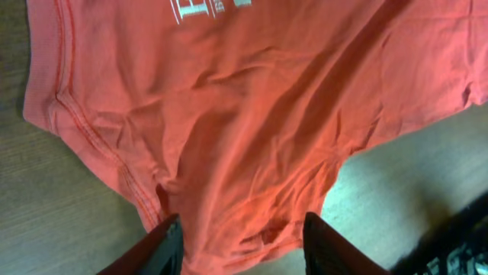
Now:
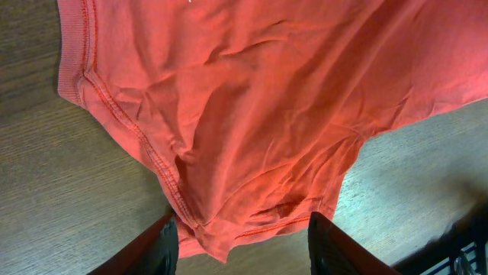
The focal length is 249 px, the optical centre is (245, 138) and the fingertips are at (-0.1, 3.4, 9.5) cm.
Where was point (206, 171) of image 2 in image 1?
[191, 202]
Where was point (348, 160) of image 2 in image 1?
[328, 181]
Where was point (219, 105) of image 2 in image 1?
[206, 131]
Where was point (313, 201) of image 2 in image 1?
[296, 224]
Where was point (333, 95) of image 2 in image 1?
[318, 121]
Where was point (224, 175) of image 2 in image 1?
[211, 206]
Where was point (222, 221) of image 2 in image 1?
[208, 256]
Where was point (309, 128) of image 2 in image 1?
[295, 154]
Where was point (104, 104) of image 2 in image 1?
[79, 130]
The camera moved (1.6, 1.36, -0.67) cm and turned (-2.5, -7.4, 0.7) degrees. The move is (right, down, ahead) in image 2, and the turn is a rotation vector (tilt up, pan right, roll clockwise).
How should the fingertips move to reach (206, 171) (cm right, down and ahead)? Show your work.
In image 1: (191, 202)
Lens distortion: small
Corrected for the turn = (191, 202) rotated by (2.5, 7.4, -0.7) degrees = (225, 190)
Shift in x = 225 - 206 = 19 px
Pixels from centre = 225 - 245 = -20 px
Depth = (focal length * move right - pixels from centre * move ahead) / shift = (249 * 1.6 - (-20) * (-0.67)) / 19 = (398.4 - 13.4) / 19 = 385 / 19 = 20.3 cm
Right of the camera = (x - centre x) * depth / focal length = (206 - 245) * 20.3 / 249 = -3.2 cm
Down from the camera = (y - centre y) * depth / focal length = (171 - 138) * 20.3 / 249 = 2.7 cm
Offset = (right, down, depth) - fingertips = (-3.2, 2.7, 20.3) - (-0.1, 3.4, 9.5) = (-3.1, -0.7, 10.8) cm
Between the fingers? no
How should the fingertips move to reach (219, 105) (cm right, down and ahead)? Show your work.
In image 1: (206, 131)
Lens distortion: small
Corrected for the turn = (206, 131) rotated by (2.5, 7.4, -0.7) degrees = (238, 121)
Shift in x = 238 - 219 = 19 px
Pixels from centre = 238 - 245 = -7 px
Depth = (focal length * move right - pixels from centre * move ahead) / shift = (249 * 1.6 - (-7) * (-0.67)) / 19 = (398.4 - 4.69) / 19 = 393.71 / 19 = 20.7 cm
Right of the camera = (x - centre x) * depth / focal length = (219 - 245) * 20.7 / 249 = -2.2 cm
Down from the camera = (y - centre y) * depth / focal length = (105 - 138) * 20.7 / 249 = -2.7 cm
Offset = (right, down, depth) - fingertips = (-2.2, -2.7, 20.7) - (-0.1, 3.4, 9.5) = (-2.1, -6.1, 11.2) cm
Between the fingers? no
